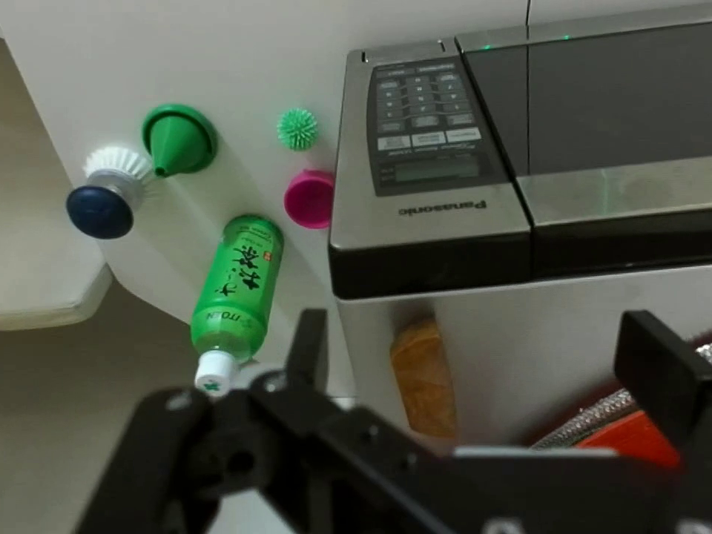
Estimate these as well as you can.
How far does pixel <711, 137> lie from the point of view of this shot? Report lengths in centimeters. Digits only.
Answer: 26.1
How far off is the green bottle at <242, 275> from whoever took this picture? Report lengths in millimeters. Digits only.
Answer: 514
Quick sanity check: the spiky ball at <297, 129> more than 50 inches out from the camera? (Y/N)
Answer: N.
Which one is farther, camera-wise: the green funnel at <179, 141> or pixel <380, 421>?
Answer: green funnel at <179, 141>
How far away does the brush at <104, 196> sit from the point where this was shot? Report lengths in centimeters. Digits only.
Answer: 50.3
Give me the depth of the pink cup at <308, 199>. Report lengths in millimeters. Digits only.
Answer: 543
